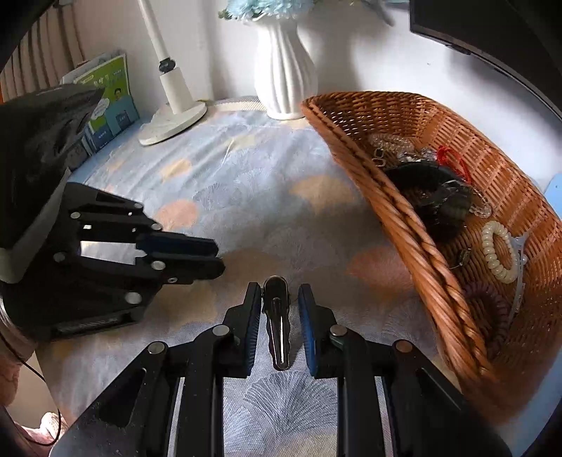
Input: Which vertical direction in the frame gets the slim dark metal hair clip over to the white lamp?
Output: up
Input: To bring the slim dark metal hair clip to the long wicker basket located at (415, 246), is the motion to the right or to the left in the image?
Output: right
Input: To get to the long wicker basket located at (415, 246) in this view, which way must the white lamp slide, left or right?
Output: right
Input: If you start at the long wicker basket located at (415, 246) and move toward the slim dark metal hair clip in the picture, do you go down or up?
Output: down
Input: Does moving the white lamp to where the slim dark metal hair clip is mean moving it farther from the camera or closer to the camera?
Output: closer
